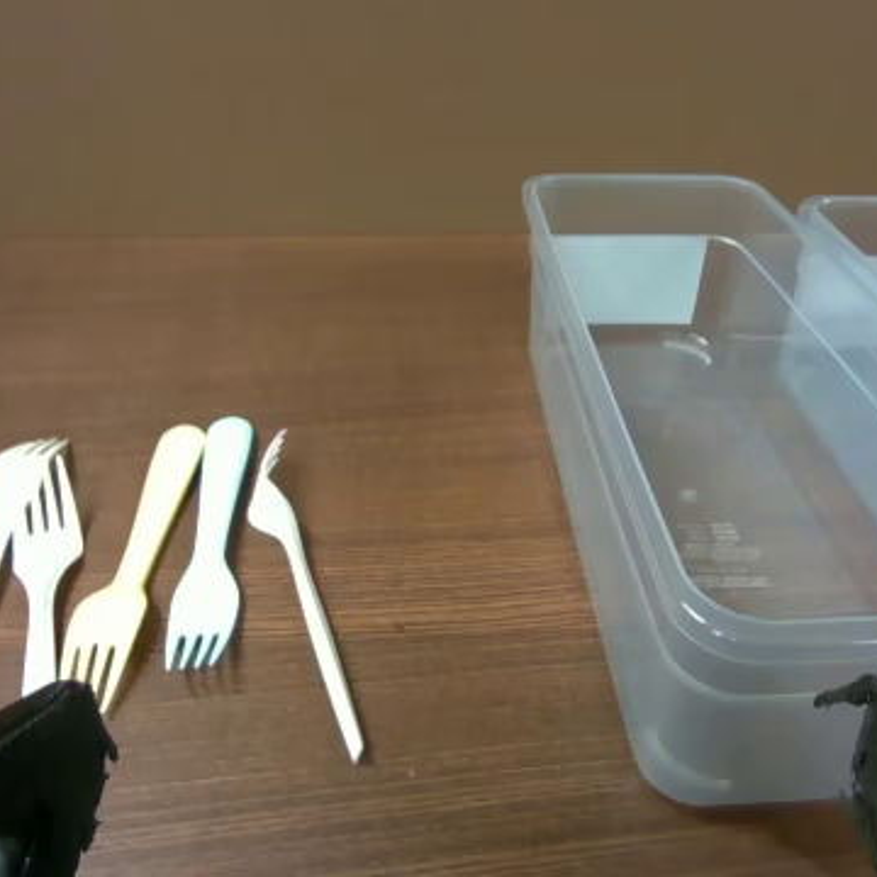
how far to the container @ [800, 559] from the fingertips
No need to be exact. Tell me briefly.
281 millimeters.
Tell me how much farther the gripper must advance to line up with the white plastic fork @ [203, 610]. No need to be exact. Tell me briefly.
About 169 millimeters along the axis.
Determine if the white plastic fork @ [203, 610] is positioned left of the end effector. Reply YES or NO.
YES
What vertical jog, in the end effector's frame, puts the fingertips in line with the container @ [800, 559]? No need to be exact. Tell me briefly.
Shift 123 millimeters down.
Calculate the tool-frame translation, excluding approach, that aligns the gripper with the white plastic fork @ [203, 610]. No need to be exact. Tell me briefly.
It's 106 millimeters left and 117 millimeters down.
